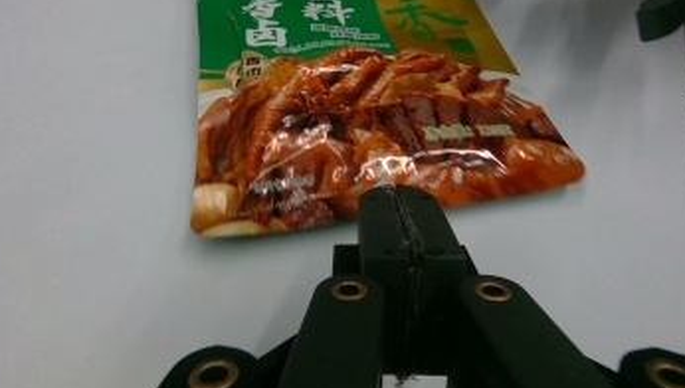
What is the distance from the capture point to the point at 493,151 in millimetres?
185

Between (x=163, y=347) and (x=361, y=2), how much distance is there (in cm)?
20.9

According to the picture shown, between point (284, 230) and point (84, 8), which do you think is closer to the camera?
point (284, 230)

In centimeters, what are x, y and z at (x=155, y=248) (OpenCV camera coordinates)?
(-7.5, 2.2, 17.5)

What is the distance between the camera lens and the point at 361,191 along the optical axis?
0.583 ft

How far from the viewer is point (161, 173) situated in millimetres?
196

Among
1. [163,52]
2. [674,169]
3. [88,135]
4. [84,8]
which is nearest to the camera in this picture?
[674,169]

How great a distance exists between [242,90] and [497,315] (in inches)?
6.87

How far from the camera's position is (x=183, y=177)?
19.4 cm

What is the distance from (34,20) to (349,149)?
0.717 ft

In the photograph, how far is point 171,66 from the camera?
9.26 inches

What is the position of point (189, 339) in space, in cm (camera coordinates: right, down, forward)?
(-5.4, 5.2, 15.4)

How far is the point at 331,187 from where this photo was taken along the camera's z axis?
17.8 cm

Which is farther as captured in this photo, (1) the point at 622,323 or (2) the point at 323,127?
(2) the point at 323,127

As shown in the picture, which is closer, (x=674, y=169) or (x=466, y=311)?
(x=466, y=311)

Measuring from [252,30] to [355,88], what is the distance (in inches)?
2.92

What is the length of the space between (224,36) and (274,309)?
0.505 ft

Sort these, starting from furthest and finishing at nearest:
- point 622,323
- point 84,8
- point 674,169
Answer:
1. point 84,8
2. point 674,169
3. point 622,323

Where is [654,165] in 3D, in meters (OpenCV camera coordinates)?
(0.140, -0.013, 0.187)

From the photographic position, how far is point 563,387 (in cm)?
5.1

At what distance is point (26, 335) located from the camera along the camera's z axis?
15.8cm

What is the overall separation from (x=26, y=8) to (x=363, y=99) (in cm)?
22.5

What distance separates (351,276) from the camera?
0.245 feet
